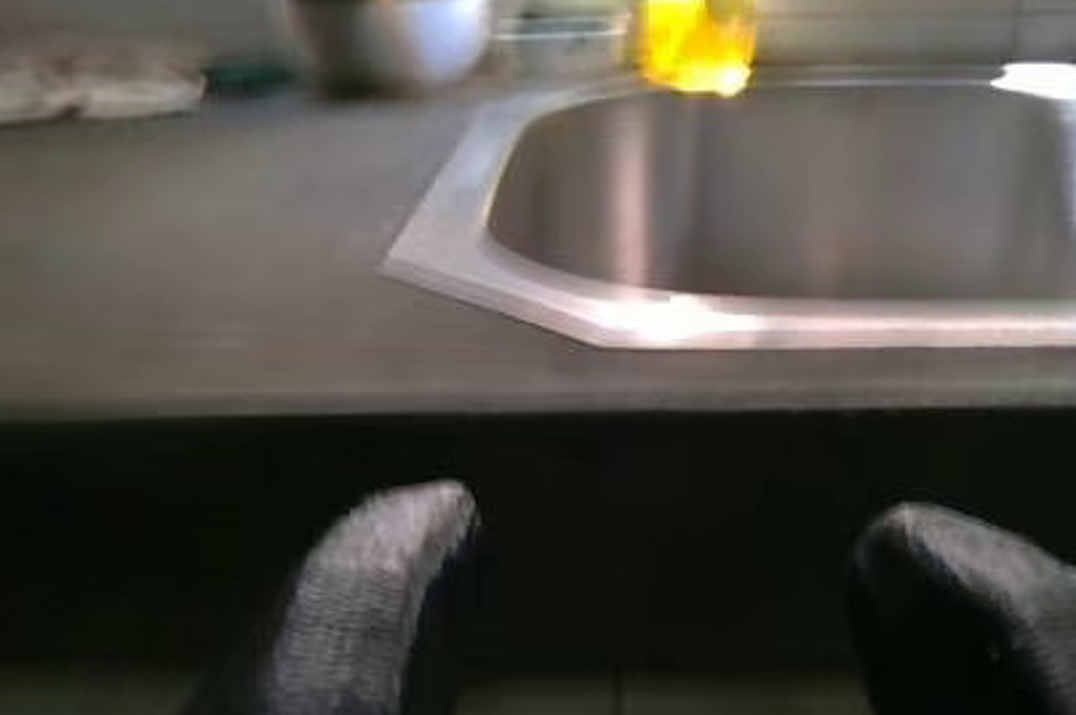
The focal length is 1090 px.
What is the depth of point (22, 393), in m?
0.289
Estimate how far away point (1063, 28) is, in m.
0.760
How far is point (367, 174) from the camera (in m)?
0.499
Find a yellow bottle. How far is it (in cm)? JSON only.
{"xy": [695, 14], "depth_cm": 69.6}
